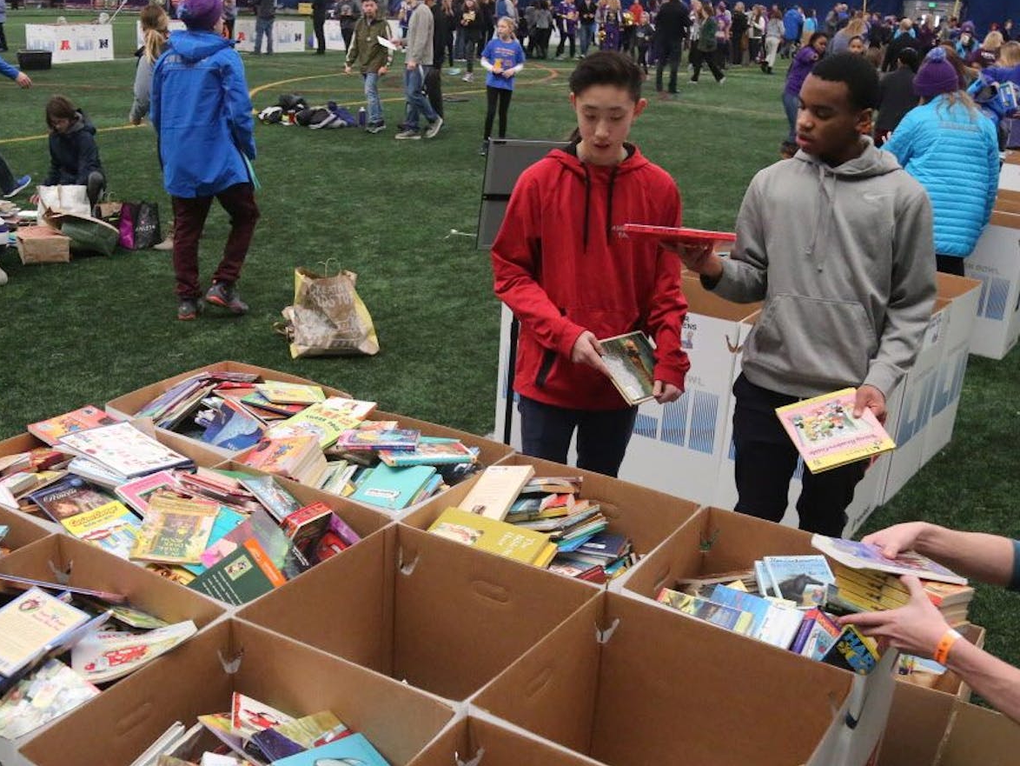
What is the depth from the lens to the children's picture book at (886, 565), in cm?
219.1
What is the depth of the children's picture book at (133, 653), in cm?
230.9
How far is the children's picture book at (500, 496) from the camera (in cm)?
302.5
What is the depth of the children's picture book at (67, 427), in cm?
347.7
